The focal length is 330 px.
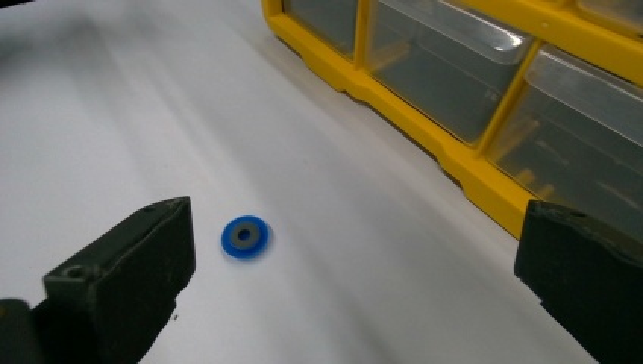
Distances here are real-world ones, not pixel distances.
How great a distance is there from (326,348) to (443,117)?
0.164 meters

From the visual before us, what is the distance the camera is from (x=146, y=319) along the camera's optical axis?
0.225 feet

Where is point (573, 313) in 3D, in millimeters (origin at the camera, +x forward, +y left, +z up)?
(72, -56, -29)

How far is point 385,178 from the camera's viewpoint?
0.779 ft

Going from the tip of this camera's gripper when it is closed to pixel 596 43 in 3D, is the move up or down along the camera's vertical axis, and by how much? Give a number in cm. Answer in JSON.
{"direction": "up", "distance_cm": 6.2}

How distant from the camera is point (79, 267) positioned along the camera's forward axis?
57mm

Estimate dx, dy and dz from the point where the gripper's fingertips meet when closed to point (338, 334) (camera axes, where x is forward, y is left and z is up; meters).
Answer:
(0.062, -0.001, -0.075)

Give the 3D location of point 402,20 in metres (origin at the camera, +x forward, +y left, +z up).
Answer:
(0.215, -0.054, 0.106)

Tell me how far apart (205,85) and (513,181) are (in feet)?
0.863

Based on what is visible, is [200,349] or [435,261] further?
[435,261]

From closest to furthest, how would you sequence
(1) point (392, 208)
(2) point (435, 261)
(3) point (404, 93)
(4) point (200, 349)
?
(4) point (200, 349)
(2) point (435, 261)
(1) point (392, 208)
(3) point (404, 93)

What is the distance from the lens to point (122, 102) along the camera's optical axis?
0.956ft

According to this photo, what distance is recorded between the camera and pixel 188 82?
12.11 inches

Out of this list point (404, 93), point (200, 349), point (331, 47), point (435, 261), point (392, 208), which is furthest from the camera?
point (331, 47)

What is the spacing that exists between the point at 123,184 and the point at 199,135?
0.215ft

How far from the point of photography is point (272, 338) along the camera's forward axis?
0.571 feet

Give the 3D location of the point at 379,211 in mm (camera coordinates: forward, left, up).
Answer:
(221, -39, -20)

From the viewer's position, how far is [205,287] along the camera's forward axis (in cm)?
19.1

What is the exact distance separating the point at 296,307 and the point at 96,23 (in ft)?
1.308

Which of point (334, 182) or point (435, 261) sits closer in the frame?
point (435, 261)

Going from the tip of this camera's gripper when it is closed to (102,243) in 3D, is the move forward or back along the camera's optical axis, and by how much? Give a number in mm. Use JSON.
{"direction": "back", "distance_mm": 47}

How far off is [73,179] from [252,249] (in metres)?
0.150

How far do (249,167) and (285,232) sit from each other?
6.2 cm

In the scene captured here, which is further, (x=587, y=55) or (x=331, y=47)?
(x=331, y=47)

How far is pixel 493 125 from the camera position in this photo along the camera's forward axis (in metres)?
0.191

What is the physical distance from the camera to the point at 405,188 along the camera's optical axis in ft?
0.758

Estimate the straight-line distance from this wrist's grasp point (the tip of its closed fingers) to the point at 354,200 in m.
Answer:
0.114
